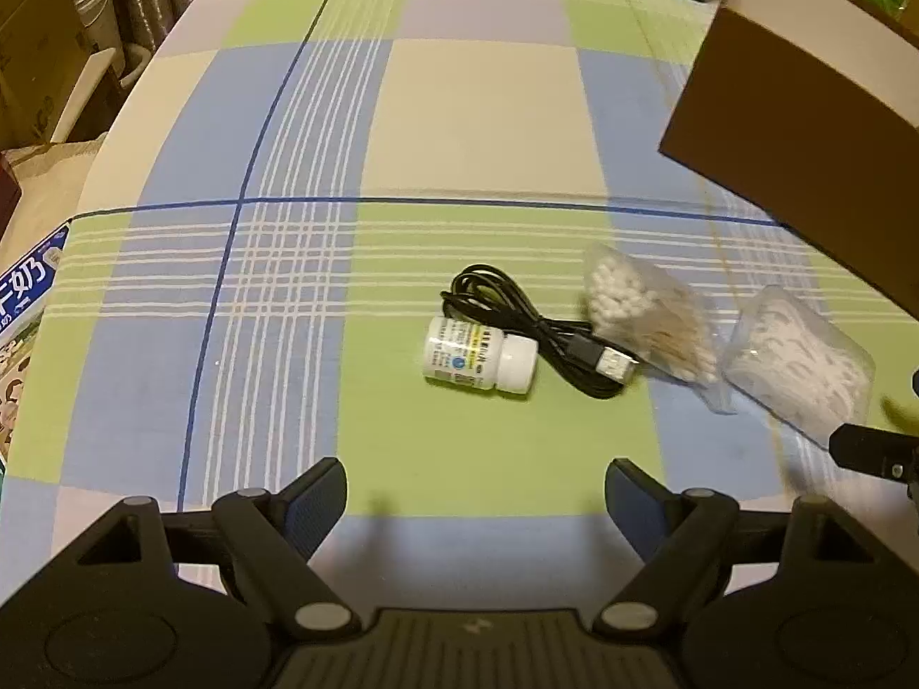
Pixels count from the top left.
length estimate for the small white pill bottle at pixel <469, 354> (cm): 5
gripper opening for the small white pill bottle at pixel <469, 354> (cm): 3
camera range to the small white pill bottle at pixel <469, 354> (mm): 221
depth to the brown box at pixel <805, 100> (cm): 23
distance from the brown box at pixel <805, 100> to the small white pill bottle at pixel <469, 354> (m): 0.24
